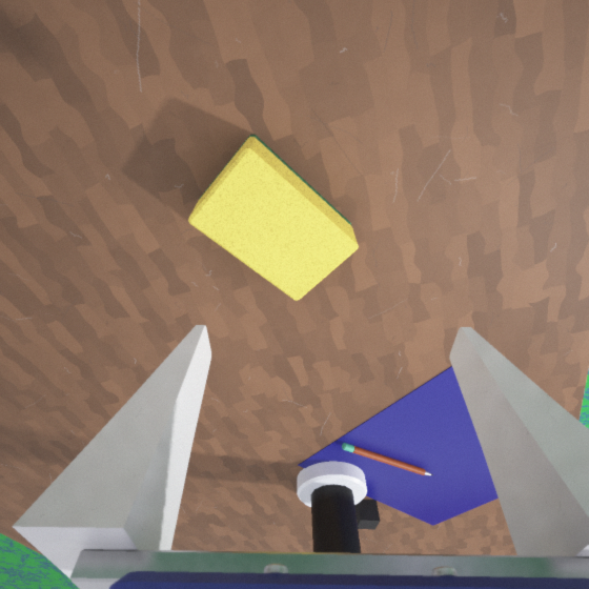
Could you estimate how far the sponge located at [273, 220] is from the camera (inches)? Answer in JSON.
=> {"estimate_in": 9.2}
What depth does the camera see the pen located at [384, 459] at (inches)? Answer in JSON.
=> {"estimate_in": 17.8}
please estimate depth for the block located at [367, 514]
Report lengths in inches. Answer in JSON.
=> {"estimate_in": 20.0}
How much distance separates the camera from the surface at [472, 128] (inches)? Answer in JSON.
=> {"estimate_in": 9.3}
Please give distance of the pen located at [384, 459] from the block located at [367, 514]. Report lengths in inches. Answer in JSON.
=> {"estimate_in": 4.6}
